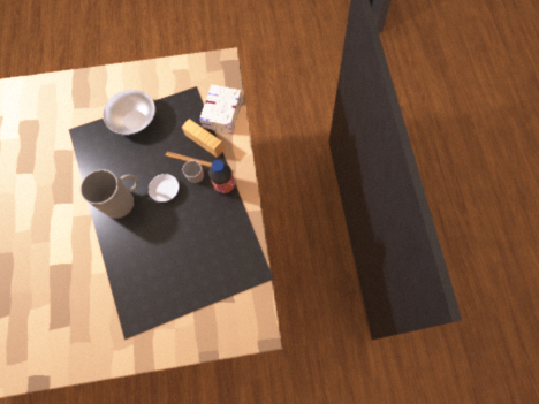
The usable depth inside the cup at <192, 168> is 3.4 cm.
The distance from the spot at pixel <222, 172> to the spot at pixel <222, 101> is 25.0 cm.
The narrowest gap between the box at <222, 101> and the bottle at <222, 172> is 13.0 cm.
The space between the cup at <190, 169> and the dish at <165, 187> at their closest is 2.6 cm.
